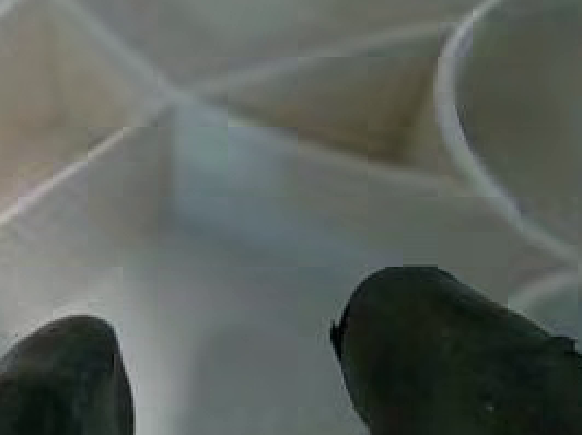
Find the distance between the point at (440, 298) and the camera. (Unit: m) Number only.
0.089
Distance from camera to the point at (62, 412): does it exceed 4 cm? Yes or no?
Yes
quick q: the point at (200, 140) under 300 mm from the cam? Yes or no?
Yes
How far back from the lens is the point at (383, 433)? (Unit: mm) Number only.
95
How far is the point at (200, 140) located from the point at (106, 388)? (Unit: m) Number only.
0.056
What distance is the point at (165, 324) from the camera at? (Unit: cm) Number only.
12.6
